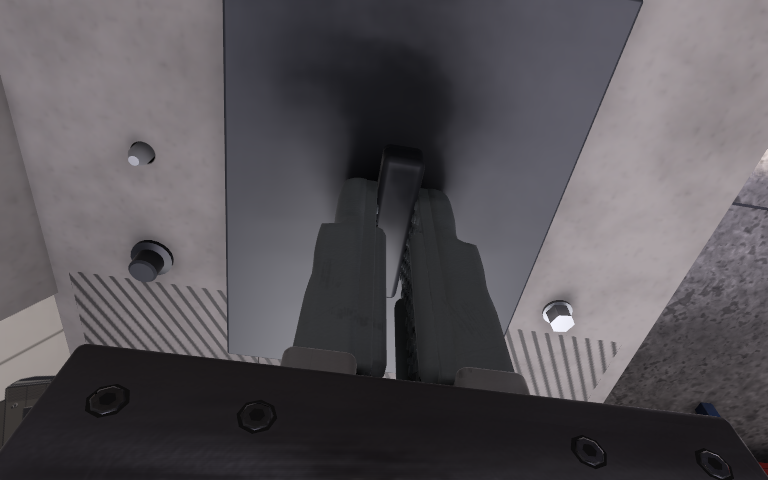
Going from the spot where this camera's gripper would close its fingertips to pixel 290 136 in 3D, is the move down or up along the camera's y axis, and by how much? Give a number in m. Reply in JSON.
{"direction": "up", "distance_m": 0.025}

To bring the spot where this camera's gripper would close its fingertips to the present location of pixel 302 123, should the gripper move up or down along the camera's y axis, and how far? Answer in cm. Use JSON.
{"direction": "up", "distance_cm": 2.8}

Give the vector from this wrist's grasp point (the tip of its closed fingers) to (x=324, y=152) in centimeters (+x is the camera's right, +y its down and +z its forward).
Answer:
(-2.0, -2.1, -1.0)

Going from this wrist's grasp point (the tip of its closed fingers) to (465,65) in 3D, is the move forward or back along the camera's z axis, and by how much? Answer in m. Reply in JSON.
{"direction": "back", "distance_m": 0.024}

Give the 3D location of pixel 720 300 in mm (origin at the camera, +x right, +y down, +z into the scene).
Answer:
(1006, 181, 1427)

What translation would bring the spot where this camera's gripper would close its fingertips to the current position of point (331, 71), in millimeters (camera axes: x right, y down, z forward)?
(-16, -40, -23)

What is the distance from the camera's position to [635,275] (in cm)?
21.9

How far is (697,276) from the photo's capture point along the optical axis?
1.378 m

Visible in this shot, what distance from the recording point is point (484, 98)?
5.28 inches

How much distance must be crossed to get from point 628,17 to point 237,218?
0.126 meters

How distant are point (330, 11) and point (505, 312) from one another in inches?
4.61

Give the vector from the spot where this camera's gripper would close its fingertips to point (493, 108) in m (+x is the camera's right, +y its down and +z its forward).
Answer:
(0.029, -0.032, -0.018)

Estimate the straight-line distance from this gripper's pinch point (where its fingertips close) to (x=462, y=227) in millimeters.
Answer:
24

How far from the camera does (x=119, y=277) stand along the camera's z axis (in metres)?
0.221

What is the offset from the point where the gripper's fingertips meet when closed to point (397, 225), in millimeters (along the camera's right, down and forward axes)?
(2, 1, -11)

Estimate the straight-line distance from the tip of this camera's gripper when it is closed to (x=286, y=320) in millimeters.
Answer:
59

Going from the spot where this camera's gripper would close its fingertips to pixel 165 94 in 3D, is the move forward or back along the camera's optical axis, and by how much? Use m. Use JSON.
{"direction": "forward", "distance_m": 0.021}

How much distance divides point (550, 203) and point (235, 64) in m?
0.103

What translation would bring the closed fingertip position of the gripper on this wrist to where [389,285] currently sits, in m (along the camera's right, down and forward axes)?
(0.000, 0.021, 0.002)

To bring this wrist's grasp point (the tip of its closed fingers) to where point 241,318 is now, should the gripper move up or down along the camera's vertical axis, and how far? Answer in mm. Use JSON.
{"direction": "down", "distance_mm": 35}
